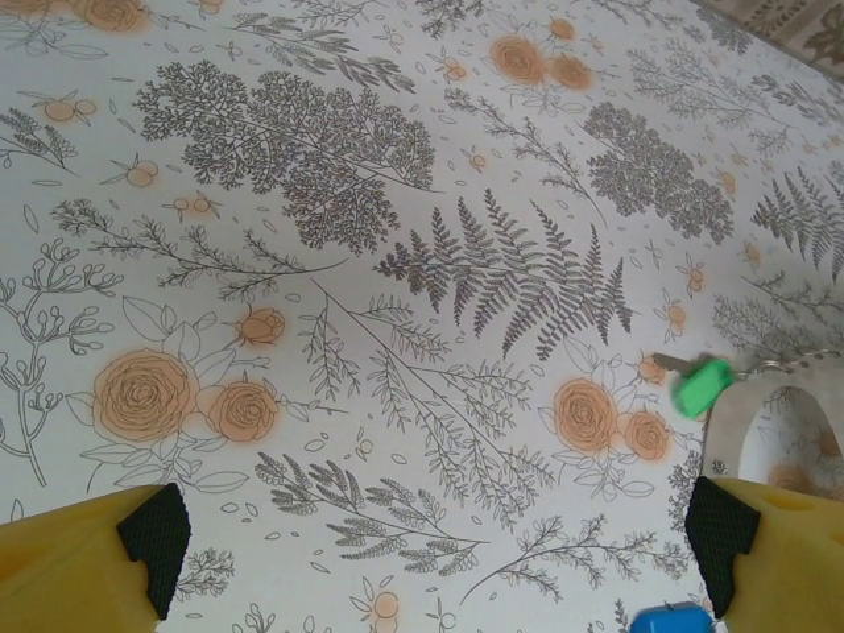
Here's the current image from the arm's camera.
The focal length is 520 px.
How wide do my fingers need to spread to hold the green-headed key?
(1) 1.2 cm
(2) 4.1 cm
(3) 2.2 cm
(4) 7.6 cm
(3) 2.2 cm
What depth would a depth sensor at the camera report for the green-headed key?
(1) 17.2 cm
(2) 30.4 cm
(2) 30.4 cm
